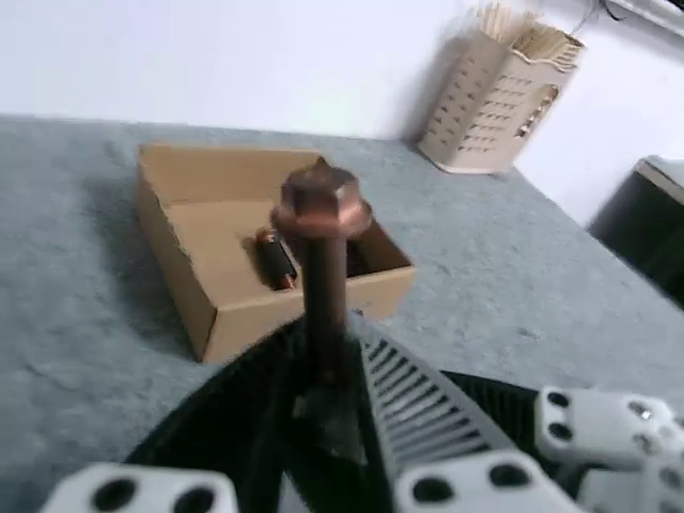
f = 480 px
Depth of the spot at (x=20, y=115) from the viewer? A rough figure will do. 38 centimeters
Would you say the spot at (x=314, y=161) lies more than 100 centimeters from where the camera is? No
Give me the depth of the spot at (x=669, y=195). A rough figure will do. 98 centimeters
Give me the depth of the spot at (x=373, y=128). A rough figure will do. 59 centimeters
